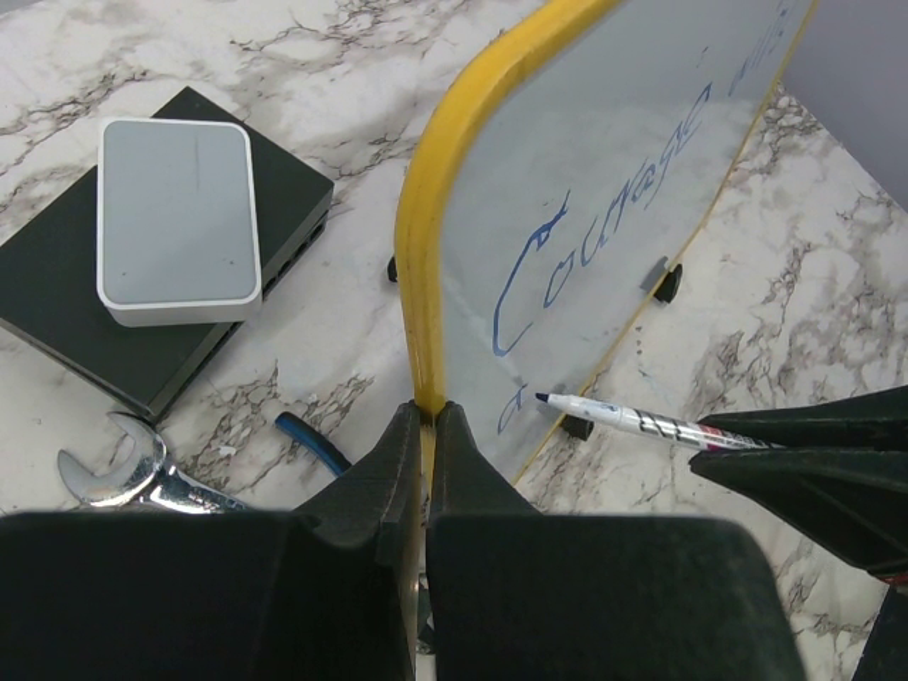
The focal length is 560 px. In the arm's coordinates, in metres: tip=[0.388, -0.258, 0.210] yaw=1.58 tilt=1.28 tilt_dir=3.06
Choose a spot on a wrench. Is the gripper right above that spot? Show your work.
Wrench: at (149, 478)
Spot straight below the gripper: (433, 417)
Error right in the image ≈ -0.104 m
Error up in the image ≈ 0.007 m (measured in the arm's xy plane; from this camera angle, the point appears below the landing spot)
Image right, in the arm's axes = (cos(yaw), sin(yaw)) = (cos(1.58), sin(1.58)) = (-0.009, 1.000)
Image up, in the arm's axes = (-sin(yaw), cos(yaw)) = (-1.000, -0.009)
Move = error right × image right + error up × image up = -0.104 × (-0.009, 1.000) + 0.007 × (-1.000, -0.009) = (-0.006, -0.104) m
Goal = tip + move = (0.388, -0.258) + (-0.006, -0.104) = (0.382, -0.362) m
Length of the move = √((-0.006)² + (-0.104)²) = 0.104 m
Lined up (within 0.02 m)? 0.104 ≥ 0.02, so no
